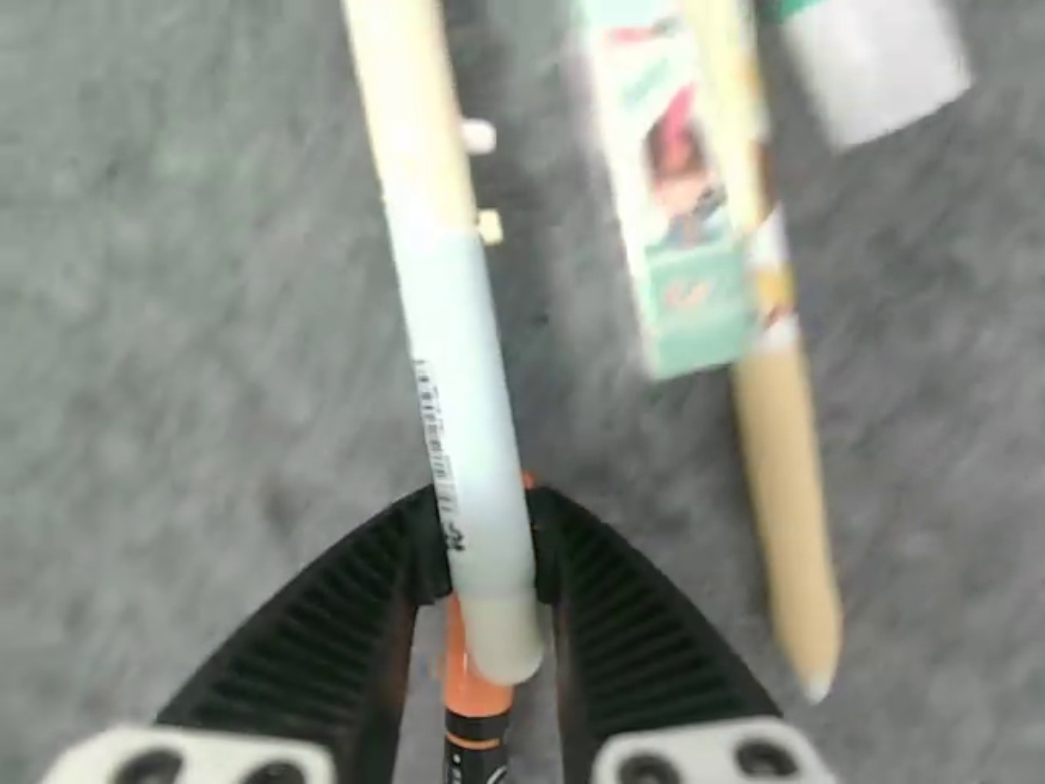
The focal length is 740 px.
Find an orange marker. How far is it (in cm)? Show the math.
Position in the image: (477, 703)
Edges: (444, 690), (511, 690)
Size in pixels = 511 − 444 = 67 px
True size ≈ 1.2 cm
Depth = focal length × true size ÷ size in pixels = 740 × 1.2 ÷ 67 = 13.3 cm
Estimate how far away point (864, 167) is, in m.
0.122
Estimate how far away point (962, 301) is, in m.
0.129
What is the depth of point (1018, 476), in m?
0.137
